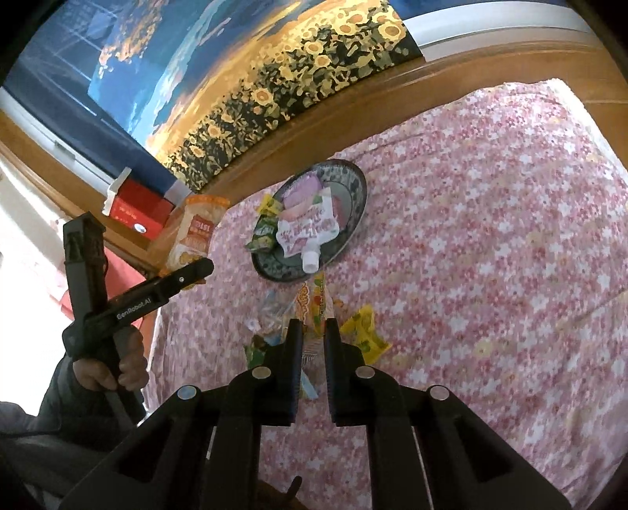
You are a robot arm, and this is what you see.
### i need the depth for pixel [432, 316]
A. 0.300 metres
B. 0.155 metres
B. 0.155 metres

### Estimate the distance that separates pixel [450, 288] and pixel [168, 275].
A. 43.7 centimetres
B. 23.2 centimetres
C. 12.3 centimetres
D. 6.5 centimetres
B. 23.2 centimetres

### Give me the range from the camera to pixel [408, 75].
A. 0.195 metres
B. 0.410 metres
A. 0.195 metres

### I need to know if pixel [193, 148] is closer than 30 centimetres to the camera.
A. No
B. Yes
A. No

